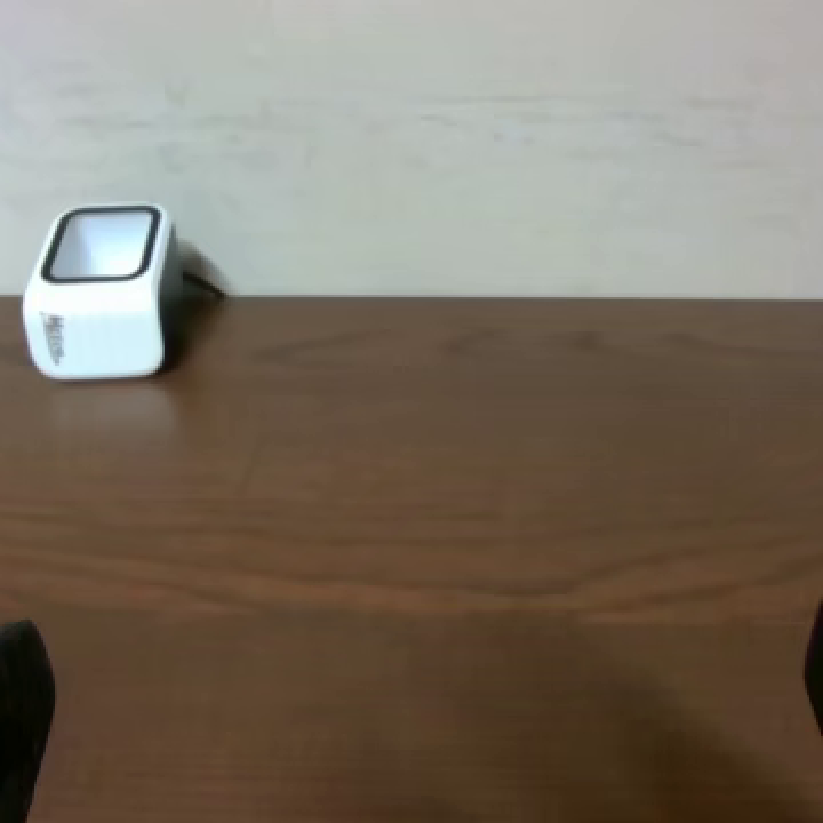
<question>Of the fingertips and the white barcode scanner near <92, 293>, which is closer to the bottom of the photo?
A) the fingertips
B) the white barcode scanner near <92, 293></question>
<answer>A</answer>
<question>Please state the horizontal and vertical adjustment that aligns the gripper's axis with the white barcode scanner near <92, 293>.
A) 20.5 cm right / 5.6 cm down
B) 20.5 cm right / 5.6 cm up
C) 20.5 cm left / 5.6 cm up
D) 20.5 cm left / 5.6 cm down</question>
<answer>D</answer>
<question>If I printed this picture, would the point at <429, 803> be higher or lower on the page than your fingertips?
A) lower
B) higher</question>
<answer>A</answer>
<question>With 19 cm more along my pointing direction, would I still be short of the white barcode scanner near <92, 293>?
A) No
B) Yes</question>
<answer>B</answer>
